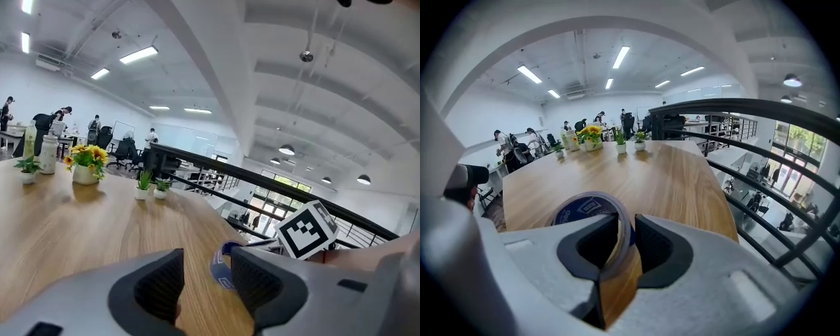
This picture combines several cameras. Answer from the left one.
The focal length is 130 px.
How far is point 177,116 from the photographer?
5834 millimetres

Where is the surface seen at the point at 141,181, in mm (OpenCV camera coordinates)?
(-275, 51, 481)

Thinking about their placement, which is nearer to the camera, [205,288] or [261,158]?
[205,288]

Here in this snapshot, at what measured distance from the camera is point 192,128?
560.1 centimetres

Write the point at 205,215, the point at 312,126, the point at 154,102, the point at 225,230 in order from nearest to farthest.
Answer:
the point at 225,230 < the point at 205,215 < the point at 312,126 < the point at 154,102

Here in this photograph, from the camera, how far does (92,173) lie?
0.410 metres

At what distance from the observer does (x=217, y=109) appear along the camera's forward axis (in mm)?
4861

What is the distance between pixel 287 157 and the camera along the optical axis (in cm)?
549.8

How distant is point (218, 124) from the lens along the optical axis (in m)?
5.249

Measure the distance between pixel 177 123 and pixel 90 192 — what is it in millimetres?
5863

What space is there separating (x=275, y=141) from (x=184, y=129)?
4.062 metres

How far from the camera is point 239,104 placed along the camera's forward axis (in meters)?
2.847

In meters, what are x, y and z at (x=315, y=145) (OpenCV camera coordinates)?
(4.500, -1.097, 4.637)

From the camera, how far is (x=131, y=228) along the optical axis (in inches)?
11.25

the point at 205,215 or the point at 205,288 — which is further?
the point at 205,215

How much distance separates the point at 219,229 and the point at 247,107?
3.890 meters

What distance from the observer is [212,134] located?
5.355 metres

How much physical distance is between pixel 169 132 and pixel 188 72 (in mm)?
2764

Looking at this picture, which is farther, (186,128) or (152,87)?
(186,128)

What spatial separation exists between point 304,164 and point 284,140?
148.9 cm

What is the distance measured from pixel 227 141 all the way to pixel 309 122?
10.104ft

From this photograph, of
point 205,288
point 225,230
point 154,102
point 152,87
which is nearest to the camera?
point 205,288

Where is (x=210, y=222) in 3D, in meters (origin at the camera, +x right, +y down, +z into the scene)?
(0.004, 0.222, 0.498)
